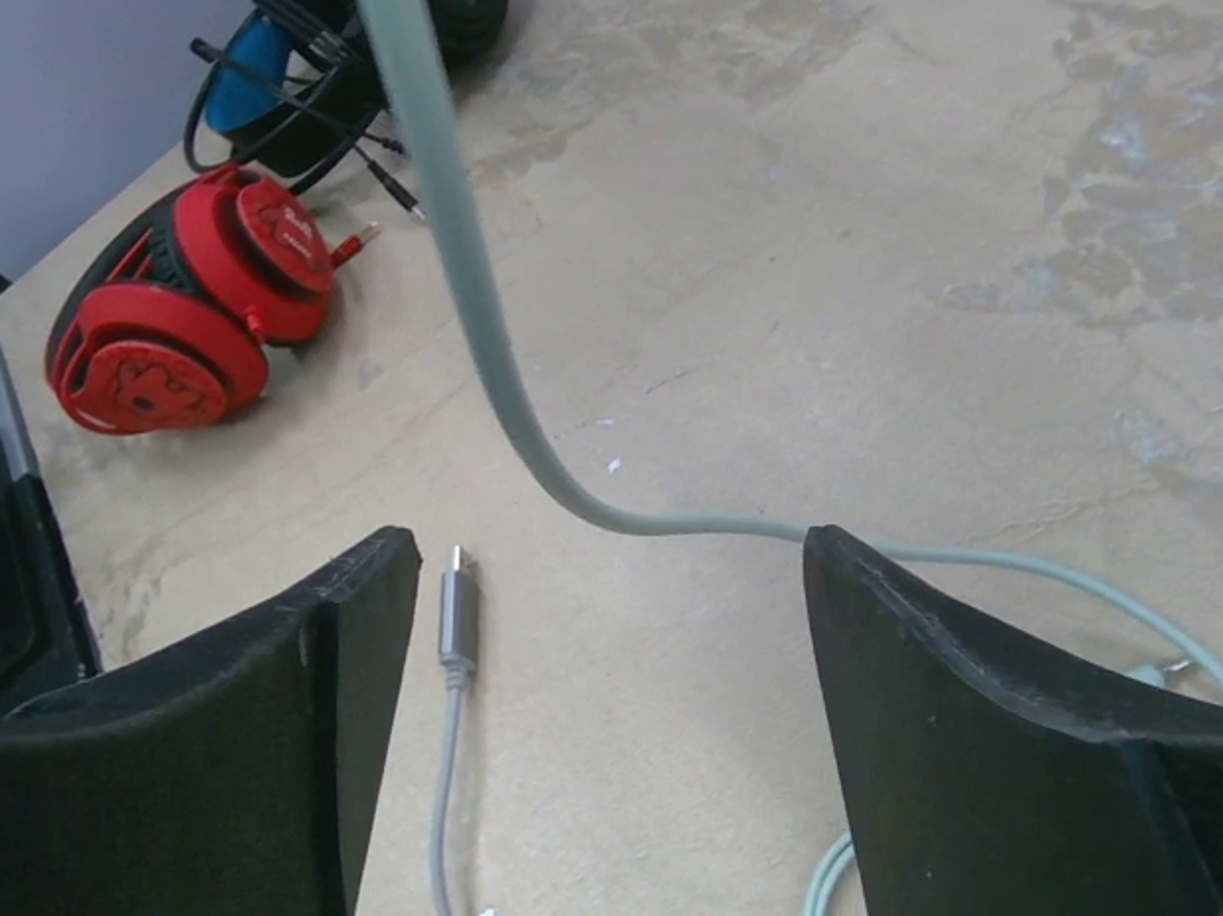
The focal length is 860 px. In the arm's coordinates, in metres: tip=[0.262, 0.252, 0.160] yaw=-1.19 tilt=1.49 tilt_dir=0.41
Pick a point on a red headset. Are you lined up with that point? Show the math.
Red headset: pixel (208, 281)
Where the gripper would land, going straight down: (791, 755)
Error right in the picture ≈ -0.224 m
Error up in the picture ≈ 0.212 m
Picture right, in the arm's axes = (cos(yaw), sin(yaw)) = (cos(-1.19), sin(-1.19)) = (0.372, -0.928)
Picture up, in the arm's axes = (-sin(yaw), cos(yaw)) = (0.928, 0.372)
Move = error right · picture right + error up · picture up = -0.224 · (0.372, -0.928) + 0.212 · (0.928, 0.372) = (0.113, 0.287) m
Target = tip + move = (0.262, 0.252) + (0.113, 0.287) = (0.375, 0.539) m
Distance to move = √(0.113² + 0.287²) = 0.308 m
Lined up (within 0.02 m)? 0.308 ≥ 0.02, so no
